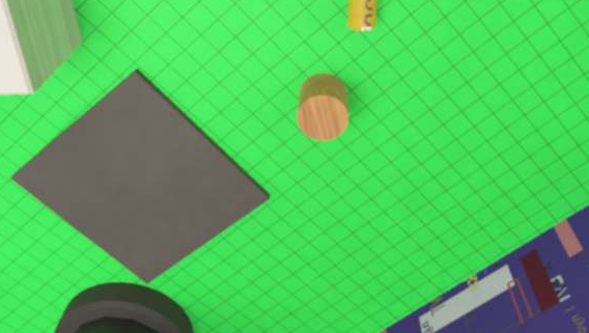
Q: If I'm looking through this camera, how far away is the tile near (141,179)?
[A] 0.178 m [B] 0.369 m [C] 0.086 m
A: [B]
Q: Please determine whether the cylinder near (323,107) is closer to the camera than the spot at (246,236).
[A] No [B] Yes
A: [B]
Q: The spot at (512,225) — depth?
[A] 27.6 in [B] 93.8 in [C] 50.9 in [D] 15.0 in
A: [D]
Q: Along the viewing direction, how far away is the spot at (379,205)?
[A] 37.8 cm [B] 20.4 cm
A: [A]
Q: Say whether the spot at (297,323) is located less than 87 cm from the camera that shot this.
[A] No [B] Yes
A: [B]
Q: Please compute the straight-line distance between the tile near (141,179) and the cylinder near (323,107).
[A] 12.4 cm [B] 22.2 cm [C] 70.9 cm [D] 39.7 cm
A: [A]
